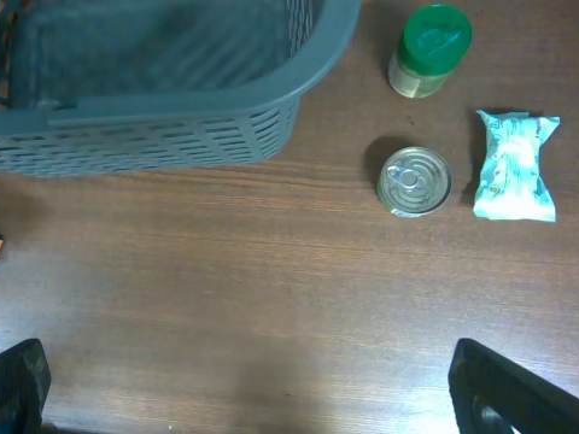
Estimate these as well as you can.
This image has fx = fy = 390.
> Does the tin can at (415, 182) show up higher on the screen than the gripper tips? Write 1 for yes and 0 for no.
1
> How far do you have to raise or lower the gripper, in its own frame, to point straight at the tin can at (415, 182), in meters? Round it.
0.07 meters down
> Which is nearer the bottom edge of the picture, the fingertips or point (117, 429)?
point (117, 429)
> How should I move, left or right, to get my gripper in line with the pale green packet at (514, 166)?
right
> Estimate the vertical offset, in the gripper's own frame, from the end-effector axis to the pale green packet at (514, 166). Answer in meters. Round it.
0.05 meters down
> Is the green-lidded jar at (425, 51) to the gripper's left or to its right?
right
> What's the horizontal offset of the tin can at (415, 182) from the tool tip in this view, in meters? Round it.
0.18 meters right
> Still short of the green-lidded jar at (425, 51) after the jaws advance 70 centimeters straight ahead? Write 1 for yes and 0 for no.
0
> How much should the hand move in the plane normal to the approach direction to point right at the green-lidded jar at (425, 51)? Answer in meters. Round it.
0.17 meters right, 0.06 meters up
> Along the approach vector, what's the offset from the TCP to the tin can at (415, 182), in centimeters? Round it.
about 34 centimeters
